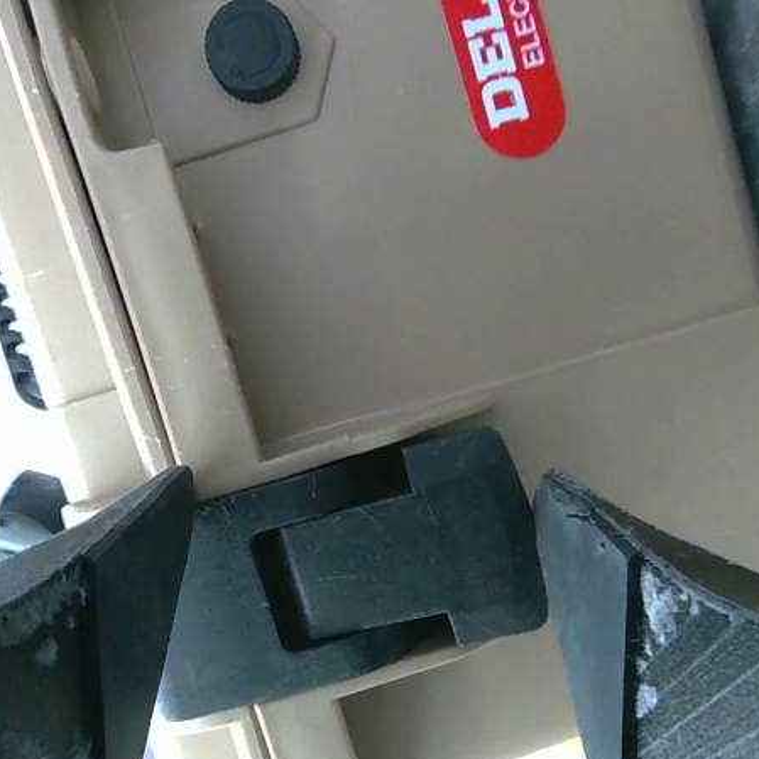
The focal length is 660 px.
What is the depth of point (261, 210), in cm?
17.0
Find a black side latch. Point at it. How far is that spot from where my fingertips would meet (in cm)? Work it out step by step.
Where the fingertips would meet: pixel (361, 486), depth ≈ 14.9 cm
Black side latch: pixel (323, 570), depth ≈ 15.2 cm
Ahead = object depth − fingertip depth = 15.2 − 14.9 = 0.3 cm
Right of the fingertips ≈ -0.9 cm
Down from the fingertips ≈ 2.0 cm
Straight-line distance = √(ahead² + right² + down²) = √(0.3² + (-0.9)² + 2.0²) = 2.2 cm
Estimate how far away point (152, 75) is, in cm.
16.5
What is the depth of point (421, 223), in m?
0.175
